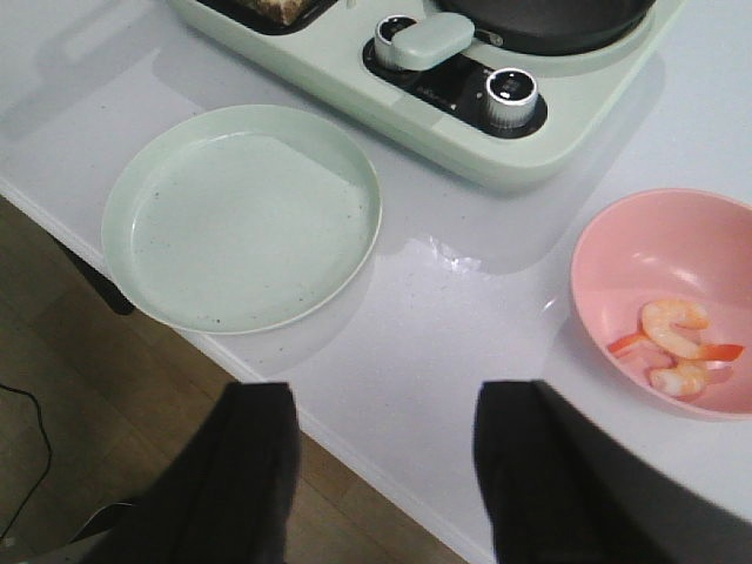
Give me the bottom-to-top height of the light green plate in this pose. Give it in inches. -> In this pose, the height of the light green plate is 0.8 in.
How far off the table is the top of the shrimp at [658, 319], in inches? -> Measured up from the table, the highest point of the shrimp at [658, 319] is at 0.9 in.
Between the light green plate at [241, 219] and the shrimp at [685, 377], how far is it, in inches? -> The distance separating the shrimp at [685, 377] and the light green plate at [241, 219] is roughly 11.5 in.
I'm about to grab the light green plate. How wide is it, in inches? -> The breadth of the light green plate is about 7.2 in.
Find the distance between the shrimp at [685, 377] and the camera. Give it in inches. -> Relative to the camera, the shrimp at [685, 377] sits at a depth of 12.7 in.
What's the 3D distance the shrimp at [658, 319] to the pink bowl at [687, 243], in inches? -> The distance separating the shrimp at [658, 319] and the pink bowl at [687, 243] is roughly 2.0 in.
